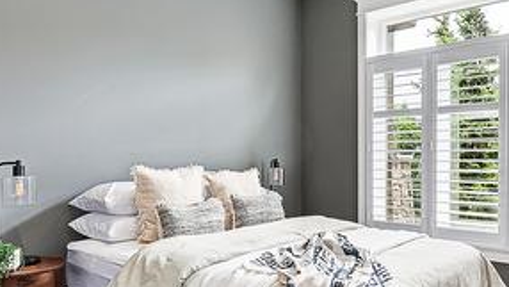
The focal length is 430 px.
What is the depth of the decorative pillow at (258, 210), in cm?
308.4
